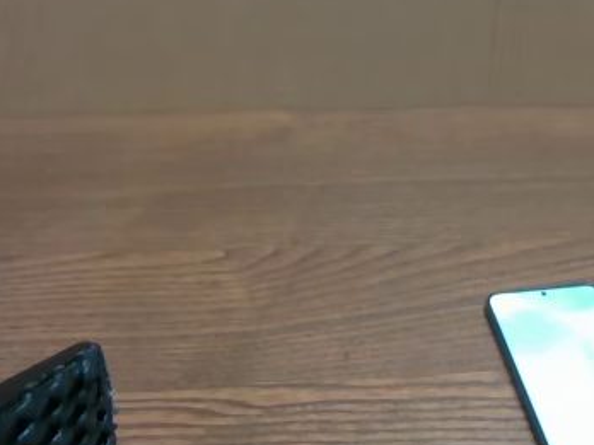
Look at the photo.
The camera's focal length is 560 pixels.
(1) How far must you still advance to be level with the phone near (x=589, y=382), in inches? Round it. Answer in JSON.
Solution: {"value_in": 6}
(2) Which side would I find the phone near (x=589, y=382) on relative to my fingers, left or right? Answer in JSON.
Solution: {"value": "right"}
